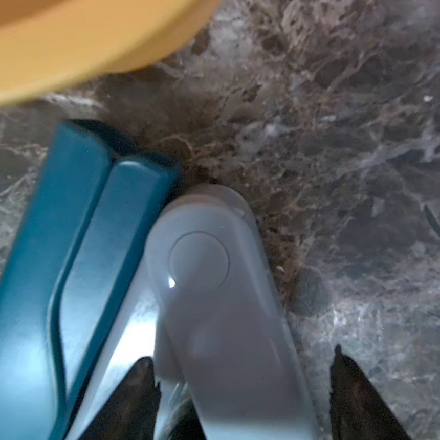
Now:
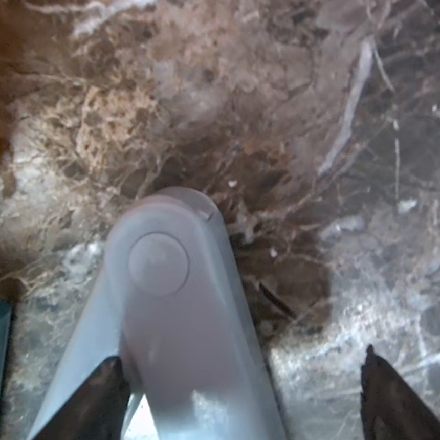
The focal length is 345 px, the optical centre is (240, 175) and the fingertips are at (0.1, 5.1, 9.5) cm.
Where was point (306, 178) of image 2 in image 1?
out of view
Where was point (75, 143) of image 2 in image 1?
[282, 15]
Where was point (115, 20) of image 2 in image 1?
out of view
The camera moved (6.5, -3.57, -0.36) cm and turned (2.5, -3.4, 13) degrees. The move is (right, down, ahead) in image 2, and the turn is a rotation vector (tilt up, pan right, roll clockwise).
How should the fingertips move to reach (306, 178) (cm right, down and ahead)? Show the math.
Match in image 1: out of view, so can't triangulate
Depth by eye ≈ 11.4 cm
Right of the camera = (x - centre x) · depth / focal length = (306 - 240) · 11.4 / 345 = 2.2 cm
Down from the camera = (y - centre y) · depth / focal length = (178 - 175) · 11.4 / 345 = 0.1 cm
Offset = (right, down, depth) - fingertips = (2.2, 0.1, 11.4) - (0.1, 5.1, 9.5) = (2.1, -5.0, 1.9) cm
Between the fingers? no
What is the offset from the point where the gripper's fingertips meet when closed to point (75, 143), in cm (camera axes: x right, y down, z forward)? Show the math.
Match in image 1: (282, 15)
Lens distortion: small
With the camera's turn undone = (282, 15) rotated by (-2.5, 3.4, -13) degrees = (267, 24)
Parallax in x = 267 - 75 = 192 px
Pixels from centre = 267 - 240 = 27 px
Depth = (focal length · move right - pixels from centre · move ahead) / parallax = (345 · 6.5 - 27 · (-0.36)) / 192 = (2242.5 - (-9.72)) / 192 = 2252.22 / 192 = 11.7 cm
Right of the camera = (x - centre x) · depth / focal length = (75 - 240) · 11.7 / 345 = -5.6 cm
Down from the camera = (y - centre y) · depth / focal length = (143 - 175) · 11.7 / 345 = -1.1 cm
Offset = (right, down, depth) - fingertips = (-5.6, -1.1, 11.7) - (0.1, 5.1, 9.5) = (-5.7, -6.2, 2.2) cm
Between the fingers? no
